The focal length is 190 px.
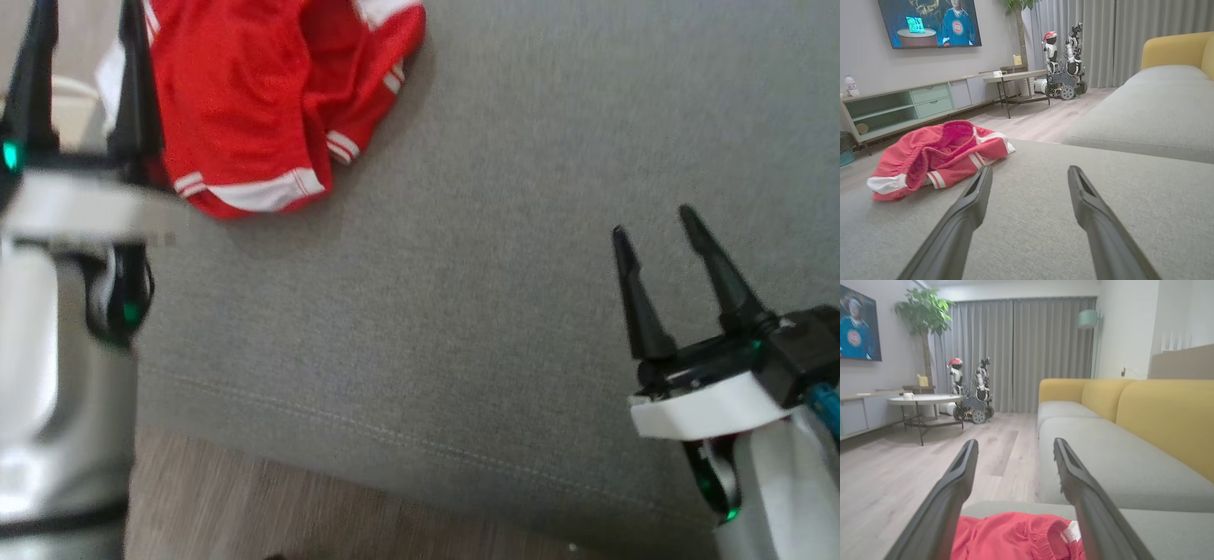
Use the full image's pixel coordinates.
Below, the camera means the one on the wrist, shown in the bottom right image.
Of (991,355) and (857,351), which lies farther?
(991,355)

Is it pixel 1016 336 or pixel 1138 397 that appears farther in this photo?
pixel 1016 336

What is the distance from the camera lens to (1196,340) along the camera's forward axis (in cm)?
157.0

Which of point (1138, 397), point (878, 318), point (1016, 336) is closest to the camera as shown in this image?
point (1138, 397)

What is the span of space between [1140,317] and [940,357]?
331.8 centimetres

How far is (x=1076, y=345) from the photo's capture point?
3.542 m

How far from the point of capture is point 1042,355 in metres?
3.594

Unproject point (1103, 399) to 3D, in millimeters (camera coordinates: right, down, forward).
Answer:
(729, -199, 1894)

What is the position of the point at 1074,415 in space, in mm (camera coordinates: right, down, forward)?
(408, -37, 1711)

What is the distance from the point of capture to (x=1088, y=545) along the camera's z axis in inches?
2.47

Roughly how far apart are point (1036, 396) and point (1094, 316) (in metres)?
1.578

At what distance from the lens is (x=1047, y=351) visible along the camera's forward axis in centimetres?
358.2

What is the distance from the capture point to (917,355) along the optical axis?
3.076m

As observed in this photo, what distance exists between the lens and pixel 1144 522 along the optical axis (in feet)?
1.316

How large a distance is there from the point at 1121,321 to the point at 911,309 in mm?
2826

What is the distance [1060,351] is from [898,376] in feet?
8.815

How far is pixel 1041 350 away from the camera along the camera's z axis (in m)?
3.584
